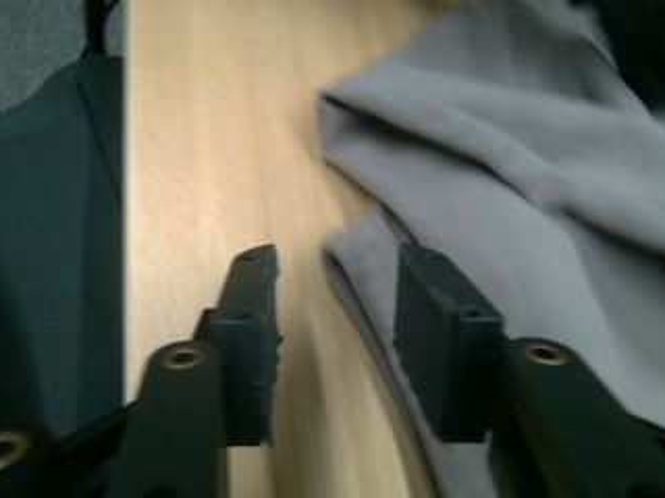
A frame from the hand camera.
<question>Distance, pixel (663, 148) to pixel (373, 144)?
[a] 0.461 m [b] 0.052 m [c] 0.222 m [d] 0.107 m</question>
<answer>d</answer>
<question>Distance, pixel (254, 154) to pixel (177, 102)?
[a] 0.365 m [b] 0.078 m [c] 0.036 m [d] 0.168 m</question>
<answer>c</answer>
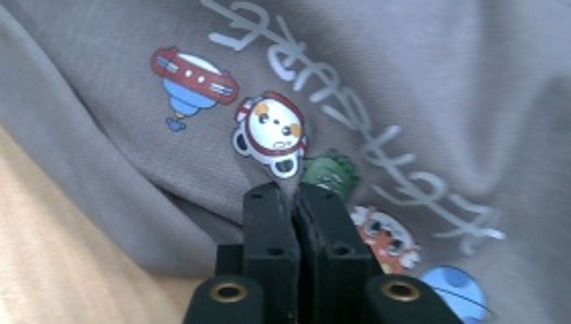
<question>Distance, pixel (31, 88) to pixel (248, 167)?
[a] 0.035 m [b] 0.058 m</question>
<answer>b</answer>
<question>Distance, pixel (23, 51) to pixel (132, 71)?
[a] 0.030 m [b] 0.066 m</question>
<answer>a</answer>
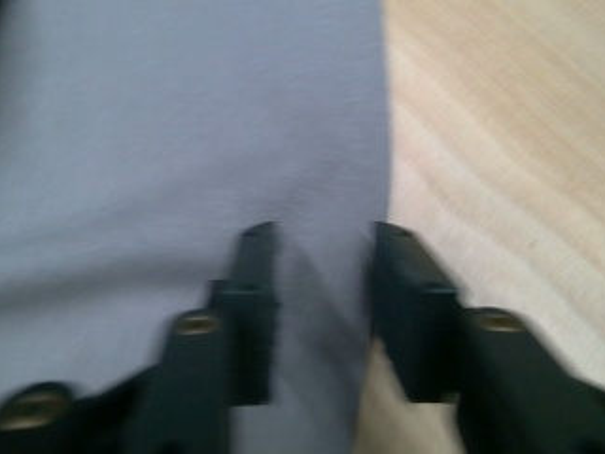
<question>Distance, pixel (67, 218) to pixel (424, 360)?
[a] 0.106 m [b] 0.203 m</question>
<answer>a</answer>
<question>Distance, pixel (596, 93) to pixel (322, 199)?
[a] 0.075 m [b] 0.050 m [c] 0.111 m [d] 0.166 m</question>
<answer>c</answer>
